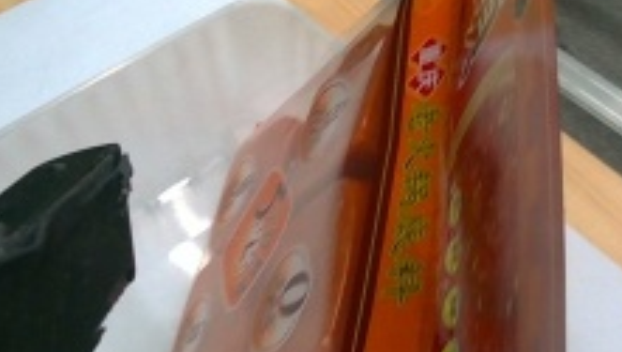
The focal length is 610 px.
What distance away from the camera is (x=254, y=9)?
28.3 centimetres

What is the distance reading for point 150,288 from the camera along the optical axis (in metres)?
0.309

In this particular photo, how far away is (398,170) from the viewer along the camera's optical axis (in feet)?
0.565

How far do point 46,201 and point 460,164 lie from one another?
9.3 centimetres

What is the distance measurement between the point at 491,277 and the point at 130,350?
0.227m

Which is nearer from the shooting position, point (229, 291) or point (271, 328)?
point (271, 328)

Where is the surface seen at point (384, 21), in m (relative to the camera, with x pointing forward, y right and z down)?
(0.217, 0.027, -0.056)

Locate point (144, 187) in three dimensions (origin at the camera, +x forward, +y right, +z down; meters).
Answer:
(0.321, -0.084, 0.005)

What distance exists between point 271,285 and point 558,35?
47.30 inches

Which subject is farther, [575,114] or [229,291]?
[575,114]

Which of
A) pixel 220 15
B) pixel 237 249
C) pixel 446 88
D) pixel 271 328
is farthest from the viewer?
pixel 220 15

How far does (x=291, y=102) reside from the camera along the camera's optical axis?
0.267 m

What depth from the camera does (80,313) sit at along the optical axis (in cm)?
7.9

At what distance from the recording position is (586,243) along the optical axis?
311mm

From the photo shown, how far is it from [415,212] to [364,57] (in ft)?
0.261

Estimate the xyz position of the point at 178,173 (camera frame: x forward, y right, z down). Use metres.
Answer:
(0.333, -0.070, -0.002)

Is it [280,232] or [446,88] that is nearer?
[446,88]

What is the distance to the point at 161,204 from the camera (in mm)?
330

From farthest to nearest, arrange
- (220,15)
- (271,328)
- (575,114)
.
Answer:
(575,114), (220,15), (271,328)

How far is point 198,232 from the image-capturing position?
0.323 m

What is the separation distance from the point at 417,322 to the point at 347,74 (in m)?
0.113

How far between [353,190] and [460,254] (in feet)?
0.197

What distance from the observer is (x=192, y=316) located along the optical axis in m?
0.263
